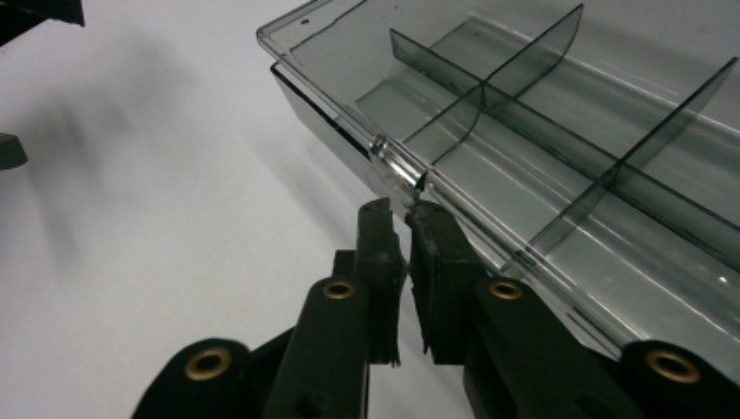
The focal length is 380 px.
The spot at 508,198 is how far from the camera, in mm? Around 152 millimeters.
Is the spot at 156,187 more distant from the camera than 100 millimeters? Write 1 for yes and 0 for no. 1
If I drew a straight line from the spot at 508,198 to the spot at 114,140, how long would it be, in mm? Looks like 235 millimeters.
From this vantage point, how far off is the spot at 219,56, in mm? About 255 millimeters.
How much distance separates the camera from the spot at 114,140, in mm? 236 millimeters or so.
What is the distance between the camera and the spot at 431,96, in mm? Maybe 189 millimeters.
